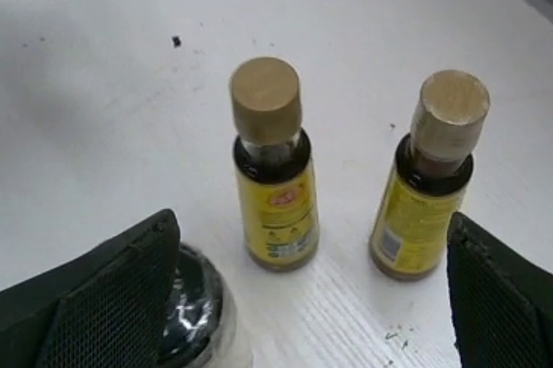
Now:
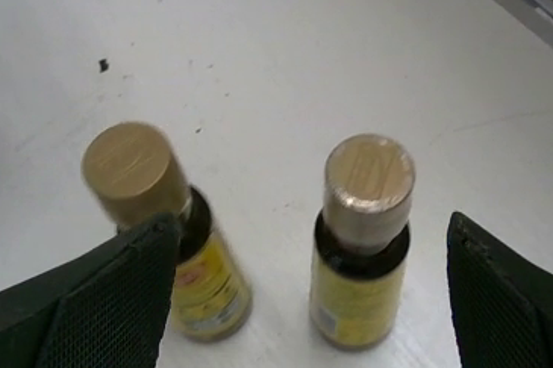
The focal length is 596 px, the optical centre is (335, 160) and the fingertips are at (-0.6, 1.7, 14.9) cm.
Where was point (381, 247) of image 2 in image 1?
[455, 164]
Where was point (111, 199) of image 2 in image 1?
[250, 110]
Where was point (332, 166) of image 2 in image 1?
[426, 91]
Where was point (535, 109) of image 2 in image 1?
out of view
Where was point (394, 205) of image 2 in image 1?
[475, 121]
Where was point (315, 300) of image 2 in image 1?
[380, 229]
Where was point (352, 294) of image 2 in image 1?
[423, 211]
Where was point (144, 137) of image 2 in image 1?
[278, 67]
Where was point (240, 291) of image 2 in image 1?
[314, 225]
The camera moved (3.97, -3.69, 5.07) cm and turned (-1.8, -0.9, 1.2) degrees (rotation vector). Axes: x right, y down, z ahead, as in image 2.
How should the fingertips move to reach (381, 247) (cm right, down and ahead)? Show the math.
In image 1: (455, 164)
Lens distortion: small
Without the rotation = (455, 164) rotated by (1.8, 0.9, -1.2) degrees = (465, 143)
Shift in y = 143 - 247 = -104 px
Pixels from centre = 143 - 160 = -17 px
Depth = (focal length * move down - pixels from centre * move ahead) / shift = (596 * (-3.69) - (-17) * 5.07) / (-104) = (-2199.24 - (-86.19)) / (-104) = -2113.05 / (-104) = 20.3 cm
Right of the camera = (x - centre x) * depth / focal length = (381 - 335) * 20.3 / 596 = 1.6 cm
Down from the camera = (y - centre y) * depth / focal length = (247 - 160) * 20.3 / 596 = 3.0 cm
From the fingertips = (right, down, depth) - fingertips = (1.6, 3.0, 20.3) - (-0.6, 1.7, 14.9) = (2.2, 1.3, 5.4) cm
Between the fingers? no
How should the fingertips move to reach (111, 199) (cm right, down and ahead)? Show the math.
In image 1: (250, 110)
Lens distortion: small
Without the rotation = (250, 110) rotated by (1.8, 0.9, -1.2) degrees = (258, 93)
Shift in x = 258 - 111 = 147 px
Pixels from centre = 258 - 335 = -77 px
Depth = (focal length * move right - pixels from centre * move ahead) / shift = (596 * 3.97 - (-77) * 5.07) / 147 = (2366.12 - (-390.39)) / 147 = 2756.51 / 147 = 18.8 cm
Right of the camera = (x - centre x) * depth / focal length = (111 - 335) * 18.8 / 596 = -7.1 cm
Down from the camera = (y - centre y) * depth / focal length = (199 - 160) * 18.8 / 596 = 1.2 cm
From the fingertips = (right, down, depth) - fingertips = (-7.1, 1.2, 18.8) - (-0.6, 1.7, 14.9) = (-6.5, -0.5, 3.9) cm
Between the fingers? no
